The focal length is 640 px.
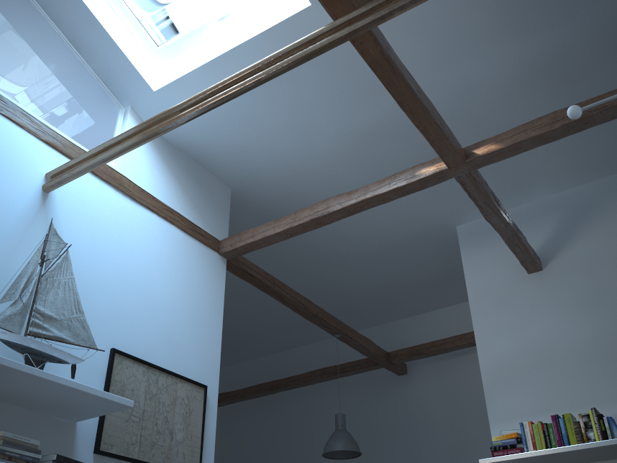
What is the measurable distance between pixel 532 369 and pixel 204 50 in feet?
12.2

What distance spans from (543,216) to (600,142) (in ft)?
2.94

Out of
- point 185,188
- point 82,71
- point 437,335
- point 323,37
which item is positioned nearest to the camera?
point 323,37

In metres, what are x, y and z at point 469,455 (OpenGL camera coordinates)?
(1.79, -2.49, -7.08)

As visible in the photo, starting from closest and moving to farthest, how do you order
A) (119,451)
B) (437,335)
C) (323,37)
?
(323,37), (119,451), (437,335)

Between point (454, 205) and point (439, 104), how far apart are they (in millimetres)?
1442

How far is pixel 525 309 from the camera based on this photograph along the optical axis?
567 cm

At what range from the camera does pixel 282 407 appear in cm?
878

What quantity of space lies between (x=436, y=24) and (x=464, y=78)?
23.3 inches

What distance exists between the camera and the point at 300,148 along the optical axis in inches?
212

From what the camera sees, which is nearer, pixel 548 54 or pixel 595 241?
pixel 548 54

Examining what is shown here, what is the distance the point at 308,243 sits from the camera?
6.70m

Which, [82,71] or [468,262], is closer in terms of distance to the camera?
[82,71]

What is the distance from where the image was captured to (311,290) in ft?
25.0

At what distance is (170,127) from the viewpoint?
354 cm

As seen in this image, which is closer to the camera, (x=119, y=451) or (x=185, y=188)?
(x=119, y=451)

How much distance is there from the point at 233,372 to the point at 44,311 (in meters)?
6.30

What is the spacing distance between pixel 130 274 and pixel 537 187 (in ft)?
12.3

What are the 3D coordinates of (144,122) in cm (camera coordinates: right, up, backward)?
(-94, 63, -367)

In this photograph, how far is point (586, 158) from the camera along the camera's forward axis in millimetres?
5564

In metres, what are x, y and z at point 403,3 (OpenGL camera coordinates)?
(0.43, 1.03, -2.87)

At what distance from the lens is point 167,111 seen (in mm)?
3595

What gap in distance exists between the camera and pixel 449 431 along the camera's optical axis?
7.33 m
